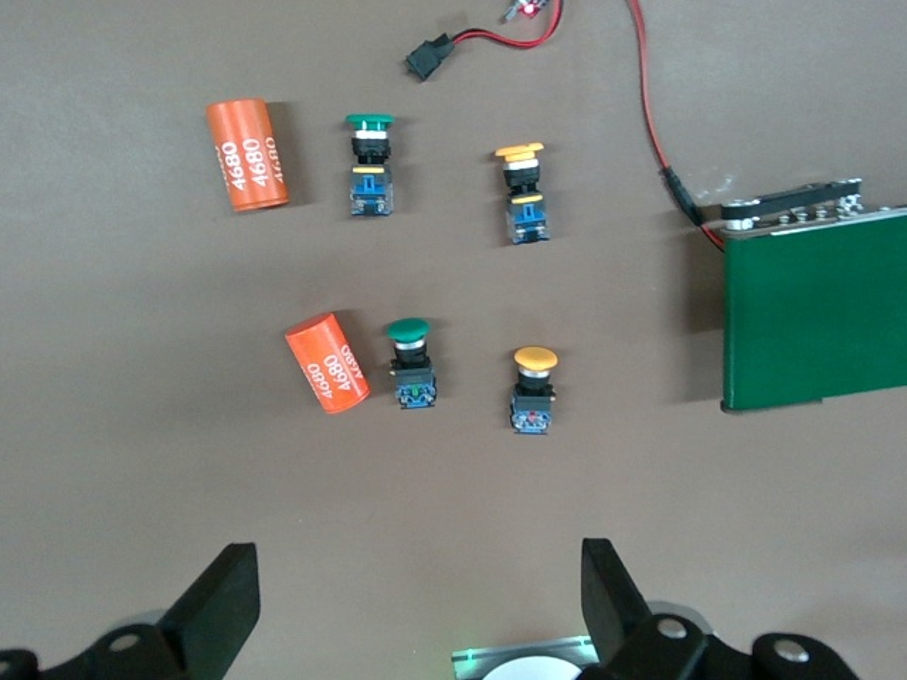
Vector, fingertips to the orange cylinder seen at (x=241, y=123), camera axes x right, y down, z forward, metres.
-0.153, -0.230, 0.248
